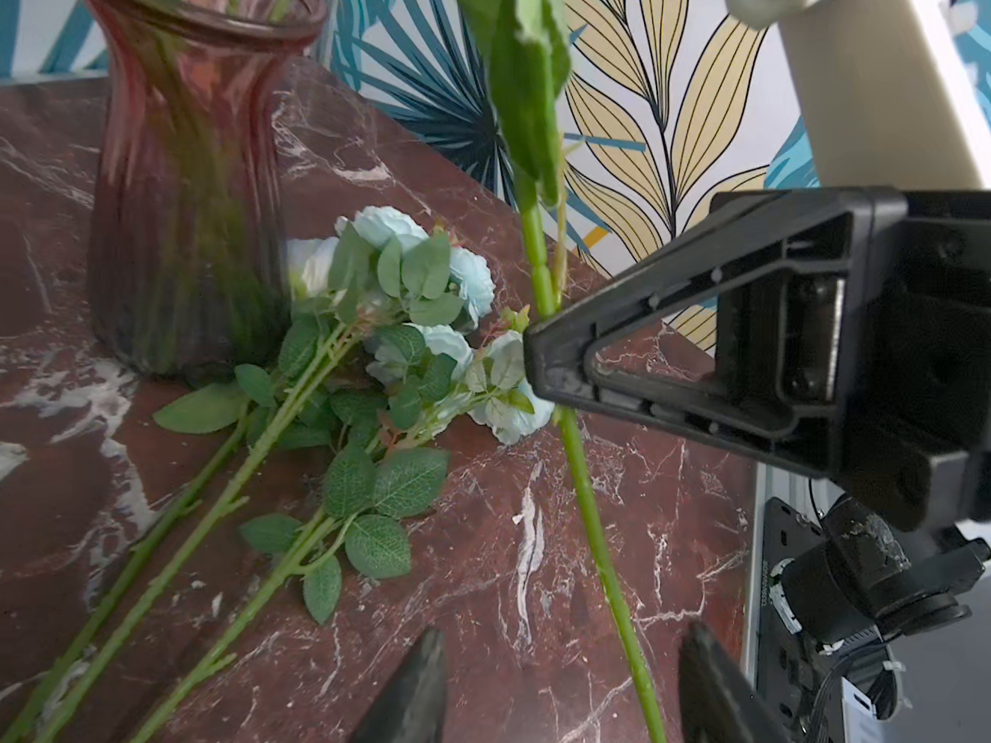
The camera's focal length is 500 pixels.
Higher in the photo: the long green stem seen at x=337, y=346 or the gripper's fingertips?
The long green stem seen at x=337, y=346 is higher in the photo.
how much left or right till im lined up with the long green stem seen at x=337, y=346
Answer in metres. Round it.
0.15 m to the left to line up with the long green stem seen at x=337, y=346.
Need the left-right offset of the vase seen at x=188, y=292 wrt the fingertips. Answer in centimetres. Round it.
Around 20 cm to the left.
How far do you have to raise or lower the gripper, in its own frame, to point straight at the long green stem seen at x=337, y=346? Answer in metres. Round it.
The TCP, moving up or down in the end effector's frame to center on the long green stem seen at x=337, y=346, needs to go 0.05 m down.
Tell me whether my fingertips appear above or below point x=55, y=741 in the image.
In the image, the fingertips are above point x=55, y=741.
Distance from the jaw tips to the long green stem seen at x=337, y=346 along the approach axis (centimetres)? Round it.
23 cm more.
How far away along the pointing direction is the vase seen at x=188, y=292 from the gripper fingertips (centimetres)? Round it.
Close to 19 cm.
